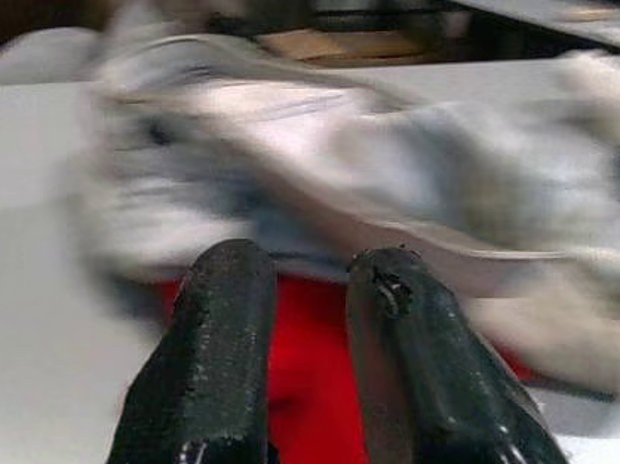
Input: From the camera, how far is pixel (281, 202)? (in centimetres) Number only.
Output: 27.2
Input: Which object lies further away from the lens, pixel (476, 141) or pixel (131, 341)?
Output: pixel (131, 341)
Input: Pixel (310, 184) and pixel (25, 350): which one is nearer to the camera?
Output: pixel (310, 184)
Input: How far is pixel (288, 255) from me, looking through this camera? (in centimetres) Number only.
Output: 28.0
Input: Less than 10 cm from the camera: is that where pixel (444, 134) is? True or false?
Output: False.
